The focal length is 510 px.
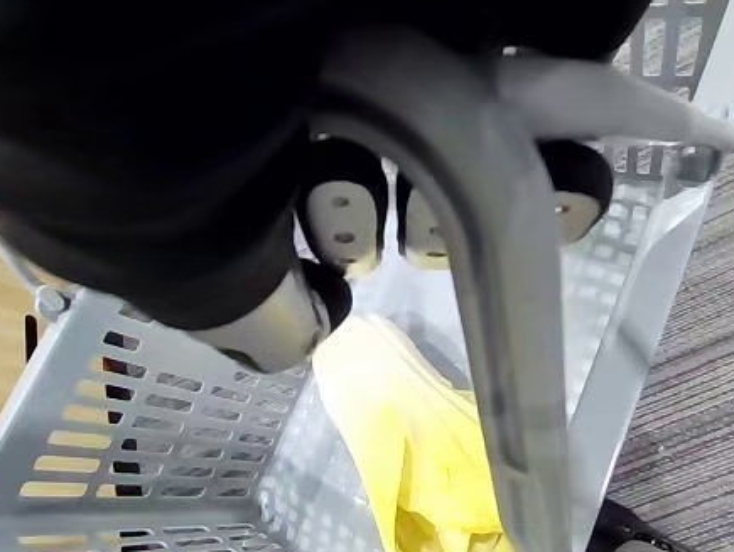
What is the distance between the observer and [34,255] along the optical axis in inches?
2.60

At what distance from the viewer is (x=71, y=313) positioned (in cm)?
24.6

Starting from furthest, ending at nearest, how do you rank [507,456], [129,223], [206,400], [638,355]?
1. [206,400]
2. [638,355]
3. [507,456]
4. [129,223]

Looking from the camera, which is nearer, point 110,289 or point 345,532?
point 110,289

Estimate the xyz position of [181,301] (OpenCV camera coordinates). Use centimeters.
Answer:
(-2.8, 0.4, 7.6)

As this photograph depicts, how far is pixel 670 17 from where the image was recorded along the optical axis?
0.752 ft

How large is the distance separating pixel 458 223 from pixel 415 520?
274 millimetres

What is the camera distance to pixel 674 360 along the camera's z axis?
551 millimetres

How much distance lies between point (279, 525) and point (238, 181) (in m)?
0.373

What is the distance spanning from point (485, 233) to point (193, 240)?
3.8cm

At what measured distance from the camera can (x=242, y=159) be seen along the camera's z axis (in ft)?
0.198

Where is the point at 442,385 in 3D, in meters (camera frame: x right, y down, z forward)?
(0.046, 0.066, 0.310)

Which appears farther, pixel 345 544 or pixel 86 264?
pixel 345 544

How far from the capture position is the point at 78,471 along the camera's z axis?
28.1 centimetres

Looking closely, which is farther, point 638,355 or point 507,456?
point 638,355

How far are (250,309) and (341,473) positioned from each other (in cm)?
31.1

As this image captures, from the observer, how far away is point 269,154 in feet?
0.208

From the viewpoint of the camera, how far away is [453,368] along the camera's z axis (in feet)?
1.105

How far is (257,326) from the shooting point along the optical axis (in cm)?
9.6

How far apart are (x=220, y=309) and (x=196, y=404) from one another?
0.277 metres

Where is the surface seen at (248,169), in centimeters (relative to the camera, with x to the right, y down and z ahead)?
(-1.5, -1.3, 6.2)

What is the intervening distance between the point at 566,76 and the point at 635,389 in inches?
4.74

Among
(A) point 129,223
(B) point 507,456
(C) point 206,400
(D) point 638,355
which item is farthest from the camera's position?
(C) point 206,400
